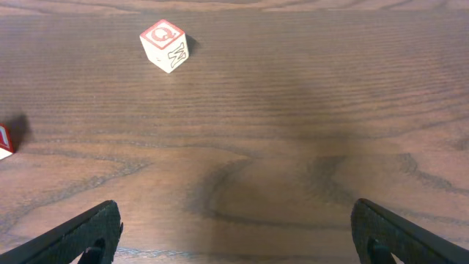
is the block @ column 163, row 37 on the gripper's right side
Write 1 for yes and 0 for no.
0

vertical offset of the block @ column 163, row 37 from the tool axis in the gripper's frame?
5.9 cm up

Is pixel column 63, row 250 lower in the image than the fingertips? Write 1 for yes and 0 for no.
1

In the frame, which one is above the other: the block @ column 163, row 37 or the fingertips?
the block @ column 163, row 37

